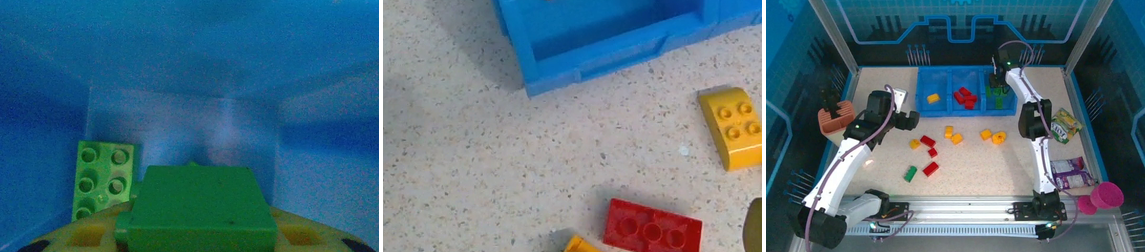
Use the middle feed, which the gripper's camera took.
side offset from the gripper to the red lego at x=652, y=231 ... right by 8.0 cm
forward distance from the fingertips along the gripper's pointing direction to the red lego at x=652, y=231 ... 13.6 cm
